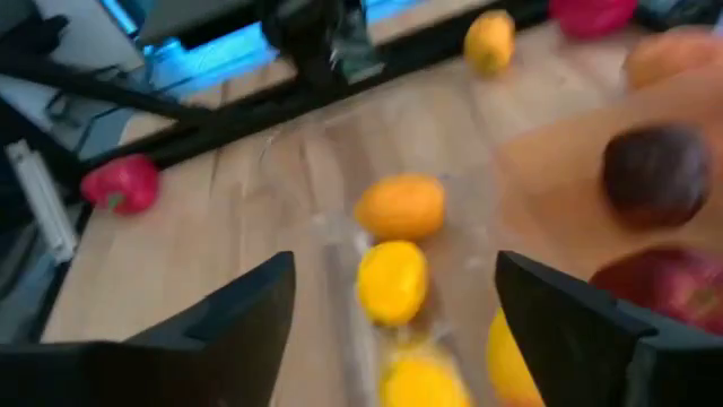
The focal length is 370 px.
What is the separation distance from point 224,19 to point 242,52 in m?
0.075

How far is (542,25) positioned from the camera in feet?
1.575

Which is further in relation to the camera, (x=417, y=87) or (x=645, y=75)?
(x=417, y=87)

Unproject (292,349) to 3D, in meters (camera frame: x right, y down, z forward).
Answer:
(-0.062, 0.117, 0.299)

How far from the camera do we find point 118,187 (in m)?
0.441

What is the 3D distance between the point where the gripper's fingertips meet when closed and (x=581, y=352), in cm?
5.0

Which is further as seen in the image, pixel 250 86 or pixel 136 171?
pixel 250 86

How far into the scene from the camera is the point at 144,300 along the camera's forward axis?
0.377 meters

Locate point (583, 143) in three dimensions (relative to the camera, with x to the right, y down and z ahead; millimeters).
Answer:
(172, -50, 293)

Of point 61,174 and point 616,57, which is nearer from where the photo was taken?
point 616,57

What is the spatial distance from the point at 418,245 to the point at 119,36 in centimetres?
353.3

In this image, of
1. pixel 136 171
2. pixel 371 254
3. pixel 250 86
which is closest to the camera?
pixel 371 254

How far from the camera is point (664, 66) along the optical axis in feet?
1.011

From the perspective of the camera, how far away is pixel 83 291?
41.0 centimetres

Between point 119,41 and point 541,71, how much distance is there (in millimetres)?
3508

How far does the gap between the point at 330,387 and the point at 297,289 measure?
0.091 metres

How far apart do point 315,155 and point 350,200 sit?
0.094 metres

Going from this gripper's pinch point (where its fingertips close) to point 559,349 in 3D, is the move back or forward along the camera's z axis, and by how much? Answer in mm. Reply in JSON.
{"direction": "back", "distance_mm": 31}

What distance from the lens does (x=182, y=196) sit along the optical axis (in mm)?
468

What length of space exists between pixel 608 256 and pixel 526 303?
23.1cm

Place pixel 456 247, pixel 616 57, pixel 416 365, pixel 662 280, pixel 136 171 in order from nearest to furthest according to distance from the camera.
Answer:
pixel 662 280
pixel 416 365
pixel 456 247
pixel 616 57
pixel 136 171

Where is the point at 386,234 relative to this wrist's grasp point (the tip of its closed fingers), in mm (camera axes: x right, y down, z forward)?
(4, 5, 190)

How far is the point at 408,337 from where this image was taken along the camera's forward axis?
0.278 m

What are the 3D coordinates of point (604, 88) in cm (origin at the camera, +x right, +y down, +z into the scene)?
(24.5, -12.1, 37.8)

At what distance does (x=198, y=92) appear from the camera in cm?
63.6

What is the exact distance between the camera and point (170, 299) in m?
0.368

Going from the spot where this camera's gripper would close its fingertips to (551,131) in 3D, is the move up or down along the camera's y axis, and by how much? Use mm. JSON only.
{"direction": "up", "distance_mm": 75}
